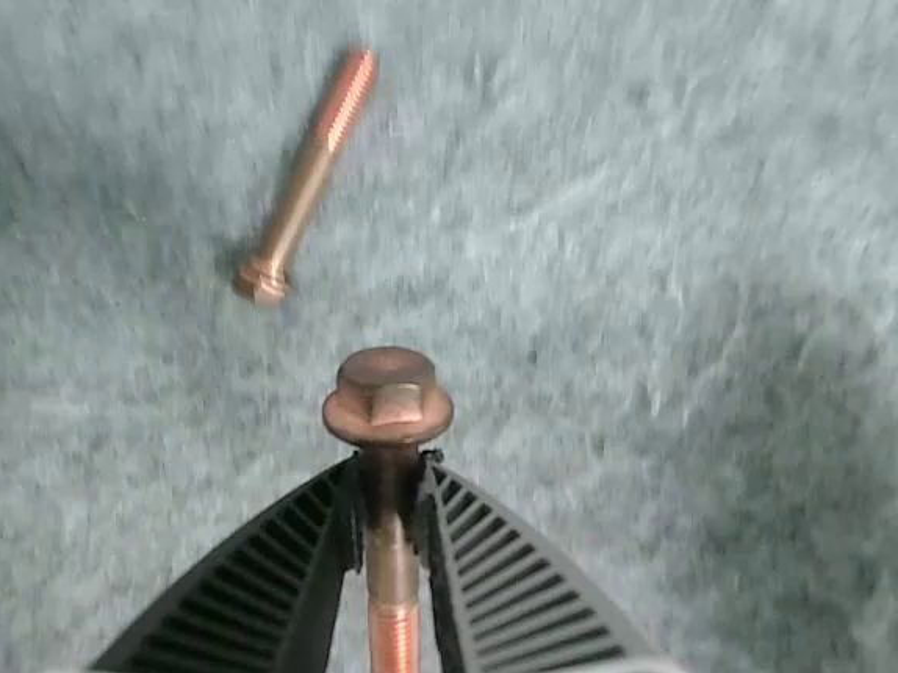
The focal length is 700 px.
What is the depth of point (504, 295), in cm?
20.7
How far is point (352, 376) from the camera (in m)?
0.114
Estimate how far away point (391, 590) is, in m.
0.125
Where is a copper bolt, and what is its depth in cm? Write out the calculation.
Pixel: (263, 274)
Edge pixels: (253, 300), (375, 60)
Size in pixels = sqrt((375 - 253)^2 + (300 - 60)^2) = 269 px
Real size ≈ 7.4 cm
Distance from the camera = focal length * real size / size in pixels = 700 * 7.4 / 269 = 19.3 cm
